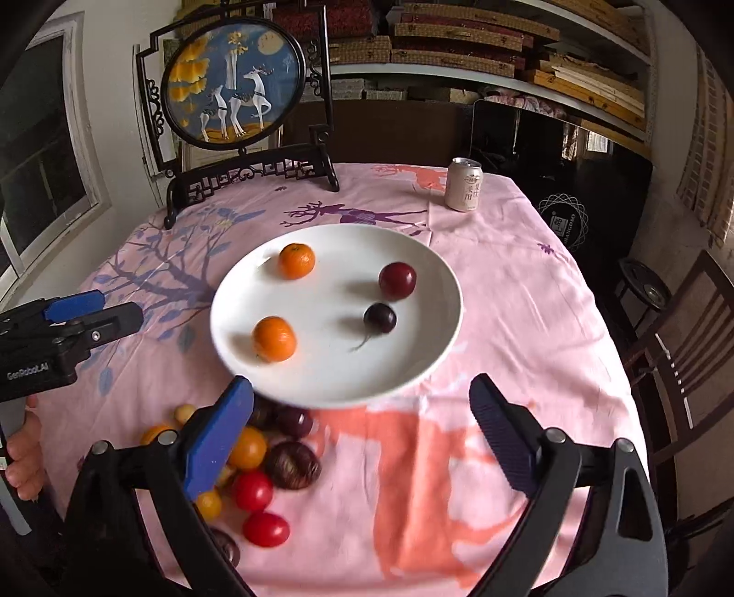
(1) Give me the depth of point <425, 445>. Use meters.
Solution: I'd say 0.194 m.
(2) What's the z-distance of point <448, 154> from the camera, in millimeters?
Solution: Depth: 1044 mm.
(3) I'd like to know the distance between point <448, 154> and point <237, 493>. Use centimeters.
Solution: About 125.1 cm apart.
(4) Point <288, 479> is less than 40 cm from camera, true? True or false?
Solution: True
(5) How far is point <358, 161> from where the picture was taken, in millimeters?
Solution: I'd estimate 1154 mm.
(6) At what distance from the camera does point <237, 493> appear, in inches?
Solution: That's 5.8 in.
